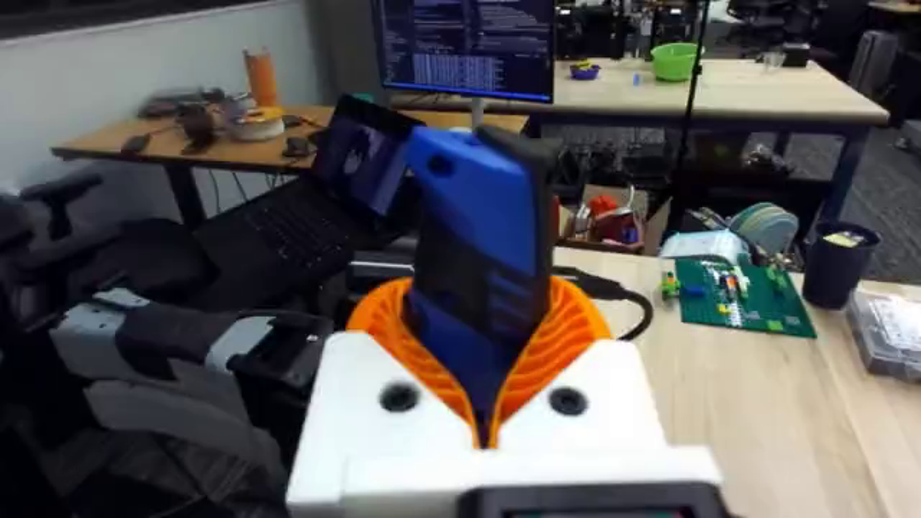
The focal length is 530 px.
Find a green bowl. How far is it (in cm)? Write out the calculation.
Location: (672, 55)
Edge pixels: (652, 62), (692, 62)
Apparent size = 692 - 652 = 40 px
True size: about 18.8 cm
Depth = focal length * true size / apparent size = 530 * 18.8 / 40 = 249.1 cm
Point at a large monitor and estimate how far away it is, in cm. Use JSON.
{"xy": [468, 48], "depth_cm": 157.8}
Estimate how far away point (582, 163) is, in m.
3.367
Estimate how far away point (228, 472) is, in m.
1.604
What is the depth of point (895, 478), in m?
0.508
